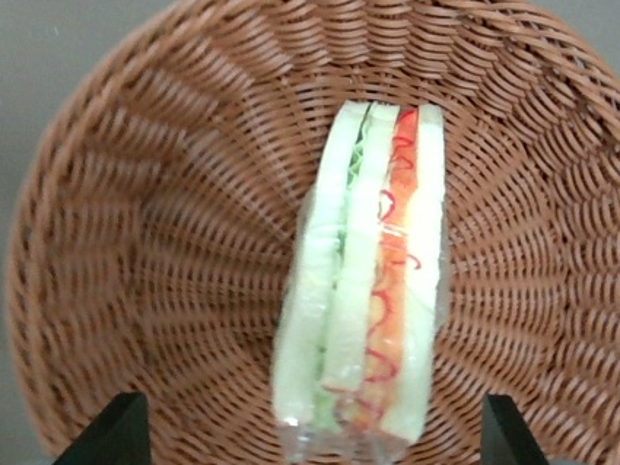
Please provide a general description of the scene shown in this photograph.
A round, brown woven basket rests on a grey surface and holds a sandwich in clear wrapping. The sandwich has pale bread with green and orange-red layers visible between the slices. Two dark gripper fingertips appear at the lower edge of the view.

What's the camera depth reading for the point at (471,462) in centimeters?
around 28.9 cm

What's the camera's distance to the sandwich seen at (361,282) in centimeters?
around 19.3 cm

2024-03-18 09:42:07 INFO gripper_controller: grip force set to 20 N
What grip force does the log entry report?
20 N

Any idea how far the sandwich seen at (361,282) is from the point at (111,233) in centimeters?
around 13.4 cm

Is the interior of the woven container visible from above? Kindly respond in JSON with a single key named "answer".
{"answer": "yes"}

